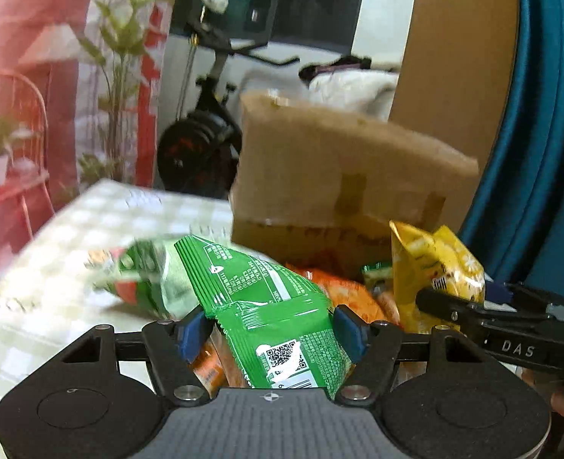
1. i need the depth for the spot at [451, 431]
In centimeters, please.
~3.9cm.
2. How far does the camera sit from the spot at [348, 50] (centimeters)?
~124.1cm.
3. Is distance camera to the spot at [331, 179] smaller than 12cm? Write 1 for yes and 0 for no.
0
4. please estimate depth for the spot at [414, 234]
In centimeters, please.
~18.6cm.
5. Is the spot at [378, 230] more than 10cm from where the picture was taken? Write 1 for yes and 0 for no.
1
